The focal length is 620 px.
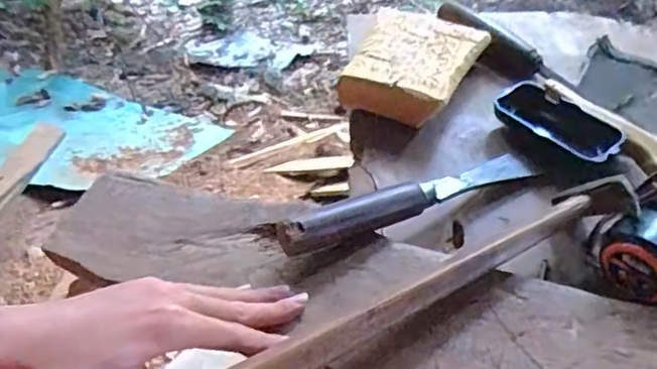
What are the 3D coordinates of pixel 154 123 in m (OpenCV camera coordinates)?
(-0.606, -0.212, 2.145)

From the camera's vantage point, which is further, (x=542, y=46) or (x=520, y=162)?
(x=542, y=46)

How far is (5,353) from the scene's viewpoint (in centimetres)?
33.9

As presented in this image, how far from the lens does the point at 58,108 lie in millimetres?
2305

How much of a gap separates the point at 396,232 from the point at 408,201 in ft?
0.103

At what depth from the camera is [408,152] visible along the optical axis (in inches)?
22.08

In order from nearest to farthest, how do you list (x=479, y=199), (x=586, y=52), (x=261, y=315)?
(x=261, y=315)
(x=479, y=199)
(x=586, y=52)

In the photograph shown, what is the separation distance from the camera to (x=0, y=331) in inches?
13.69

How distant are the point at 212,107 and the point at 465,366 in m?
2.648

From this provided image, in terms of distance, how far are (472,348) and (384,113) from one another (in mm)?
240

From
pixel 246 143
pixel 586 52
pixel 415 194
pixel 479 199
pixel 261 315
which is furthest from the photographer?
pixel 246 143

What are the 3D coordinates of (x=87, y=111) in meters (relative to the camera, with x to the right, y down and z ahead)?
(-0.890, -0.269, 2.269)

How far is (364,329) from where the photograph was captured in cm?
38.2

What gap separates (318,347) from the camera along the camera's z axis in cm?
37.1

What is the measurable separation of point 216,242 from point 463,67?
0.283 meters

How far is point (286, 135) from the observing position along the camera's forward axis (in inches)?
96.78

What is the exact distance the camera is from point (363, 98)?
56.4cm

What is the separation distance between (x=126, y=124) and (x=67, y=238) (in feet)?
5.817

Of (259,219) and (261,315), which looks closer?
(261,315)

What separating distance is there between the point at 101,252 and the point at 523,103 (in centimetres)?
39.4

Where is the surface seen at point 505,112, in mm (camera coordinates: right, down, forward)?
(160, -65, 557)

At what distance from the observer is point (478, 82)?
611 millimetres

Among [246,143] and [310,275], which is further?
[246,143]
